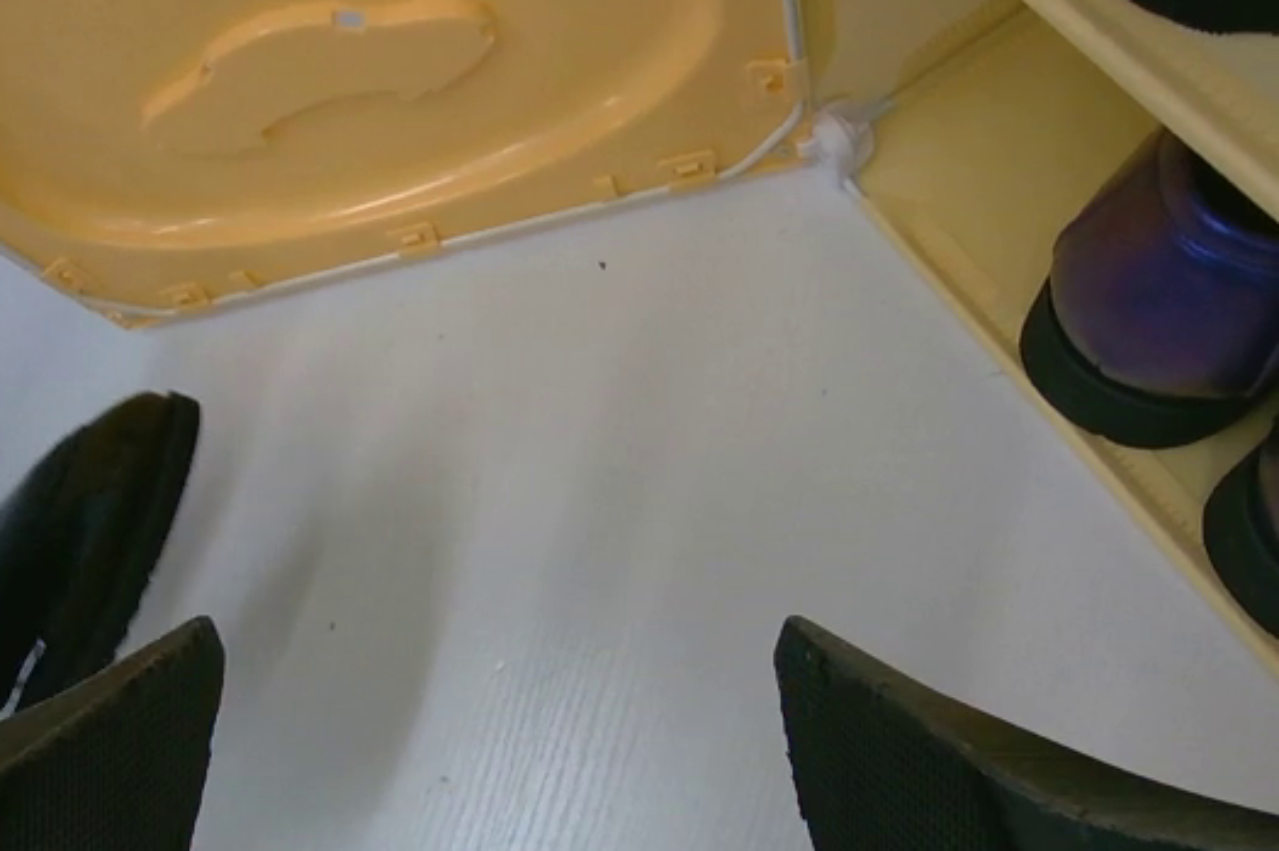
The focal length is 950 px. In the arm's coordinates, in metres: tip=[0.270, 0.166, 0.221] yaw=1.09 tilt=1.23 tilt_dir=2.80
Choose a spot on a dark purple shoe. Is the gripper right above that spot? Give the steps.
Dark purple shoe: at (1156, 297)
Spot straight below the gripper: (719, 748)
Error right in the image ≈ 0.138 m
Error up in the image ≈ 0.105 m
Image right, in the arm's axes = (cos(yaw), sin(yaw)) = (cos(1.09), sin(1.09)) = (0.462, 0.887)
Image up, in the arm's axes = (-sin(yaw), cos(yaw)) = (-0.887, 0.462)
Move = error right * image right + error up * image up = 0.138 * (0.462, 0.887) + 0.105 * (-0.887, 0.462) = (-0.029, 0.171) m
Target = tip + move = (0.270, 0.166) + (-0.029, 0.171) = (0.241, 0.337) m
Distance to move = sqrt((-0.029)^2 + 0.171^2) = 0.173 m
Lined up (within 0.02 m)? 0.173 >= 0.02, so no
